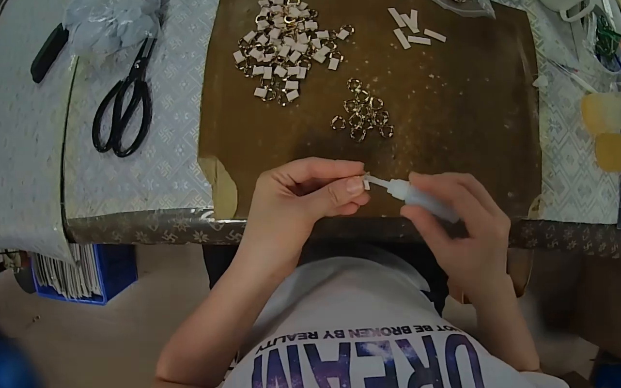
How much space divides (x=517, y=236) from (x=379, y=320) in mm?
269

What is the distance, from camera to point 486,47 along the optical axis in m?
0.327

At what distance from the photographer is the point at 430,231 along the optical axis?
0.238 metres

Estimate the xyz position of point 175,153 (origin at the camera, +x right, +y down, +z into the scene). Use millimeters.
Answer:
(-171, -55, 348)

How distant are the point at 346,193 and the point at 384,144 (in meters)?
0.117

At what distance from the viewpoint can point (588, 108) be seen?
0.329 metres

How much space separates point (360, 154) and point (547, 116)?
0.299 metres

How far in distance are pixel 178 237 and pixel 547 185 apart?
0.514 metres

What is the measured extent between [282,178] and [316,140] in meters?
0.097

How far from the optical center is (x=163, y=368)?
266 millimetres

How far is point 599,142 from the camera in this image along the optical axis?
0.327m

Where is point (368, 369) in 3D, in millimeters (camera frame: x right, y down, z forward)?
(37, 121, 178)

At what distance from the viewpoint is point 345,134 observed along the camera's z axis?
1.090 ft

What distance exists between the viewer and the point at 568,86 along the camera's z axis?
1.094 feet

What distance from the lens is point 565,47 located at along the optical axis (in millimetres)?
331

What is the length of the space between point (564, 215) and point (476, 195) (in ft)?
0.891

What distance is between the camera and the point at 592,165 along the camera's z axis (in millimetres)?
335

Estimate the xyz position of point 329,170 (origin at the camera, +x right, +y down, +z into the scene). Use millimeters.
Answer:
(16, -20, 254)
